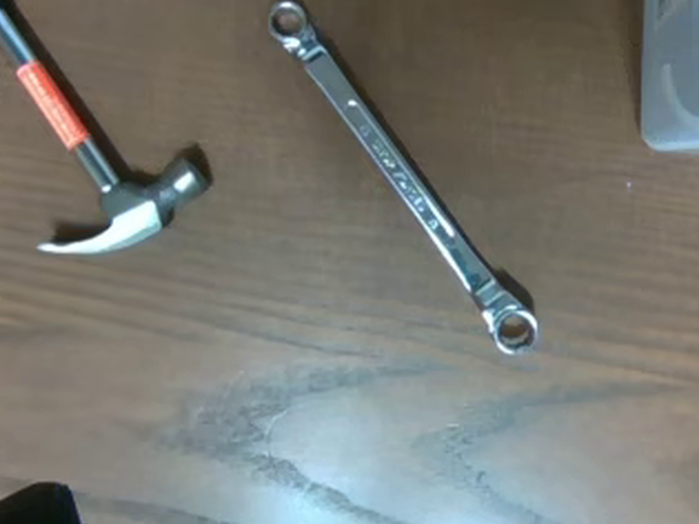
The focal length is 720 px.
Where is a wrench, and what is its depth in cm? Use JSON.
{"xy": [509, 318], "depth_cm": 29.2}
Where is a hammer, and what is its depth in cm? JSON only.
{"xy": [140, 205], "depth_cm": 27.5}
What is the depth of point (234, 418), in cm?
29.2
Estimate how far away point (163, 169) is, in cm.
28.5
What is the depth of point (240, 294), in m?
0.289
